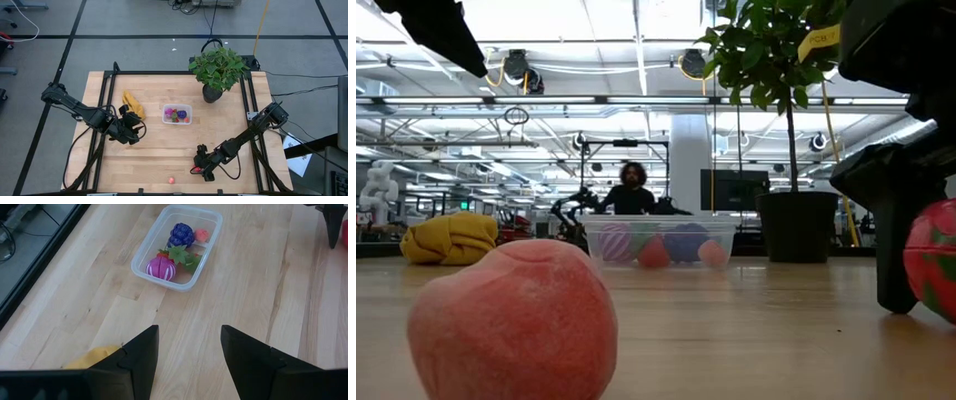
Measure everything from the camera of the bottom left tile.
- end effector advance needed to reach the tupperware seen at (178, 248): 9 inches
